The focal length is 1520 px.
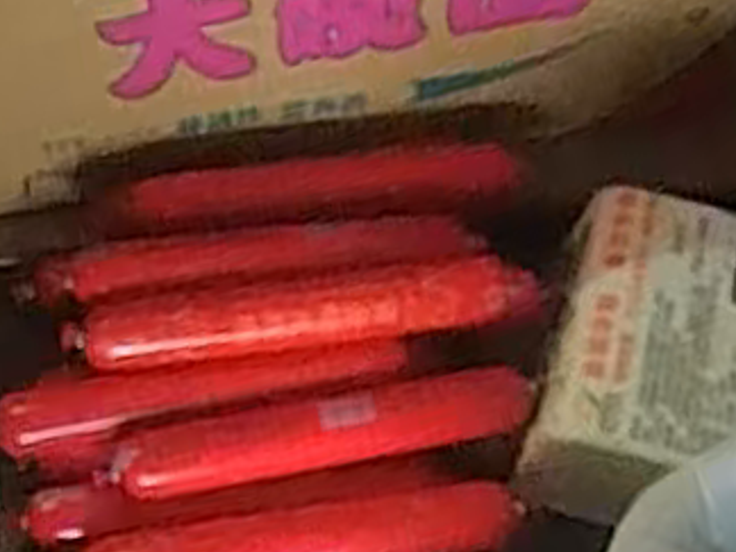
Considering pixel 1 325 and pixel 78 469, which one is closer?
pixel 78 469

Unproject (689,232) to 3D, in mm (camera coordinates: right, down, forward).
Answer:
(127, -17, 625)

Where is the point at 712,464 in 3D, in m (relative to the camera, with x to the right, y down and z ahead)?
(0.107, 0.059, 0.495)

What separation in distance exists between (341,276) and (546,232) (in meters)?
0.10

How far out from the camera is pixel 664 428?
0.58m

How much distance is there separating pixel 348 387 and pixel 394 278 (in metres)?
0.05

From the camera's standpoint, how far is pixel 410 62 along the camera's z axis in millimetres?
636

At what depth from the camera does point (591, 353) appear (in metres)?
0.60

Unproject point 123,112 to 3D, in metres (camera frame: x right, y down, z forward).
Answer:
(-0.101, -0.068, 0.627)

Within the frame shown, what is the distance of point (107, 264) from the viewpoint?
611 mm

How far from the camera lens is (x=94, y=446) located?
0.59 metres

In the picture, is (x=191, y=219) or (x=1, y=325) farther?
(x=1, y=325)

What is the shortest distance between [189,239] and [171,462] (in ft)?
0.30

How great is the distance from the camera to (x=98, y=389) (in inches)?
23.10

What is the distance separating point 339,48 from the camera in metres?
0.62

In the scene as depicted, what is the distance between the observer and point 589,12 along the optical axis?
0.63 meters

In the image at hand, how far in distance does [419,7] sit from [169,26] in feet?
0.33

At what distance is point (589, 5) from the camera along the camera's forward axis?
0.63 meters

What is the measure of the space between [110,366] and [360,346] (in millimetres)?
98

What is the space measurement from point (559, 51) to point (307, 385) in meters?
0.18

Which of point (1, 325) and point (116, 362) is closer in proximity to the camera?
point (116, 362)
